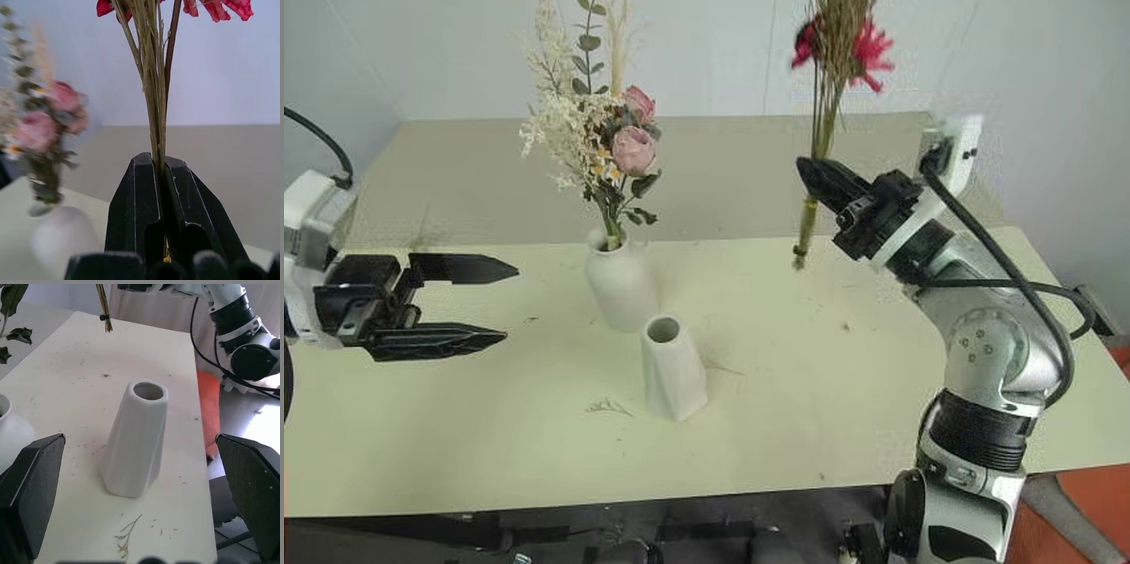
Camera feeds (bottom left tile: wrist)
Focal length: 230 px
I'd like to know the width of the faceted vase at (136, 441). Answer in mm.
Around 57 mm, I'd say.
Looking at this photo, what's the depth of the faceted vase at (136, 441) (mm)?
About 230 mm from the camera.
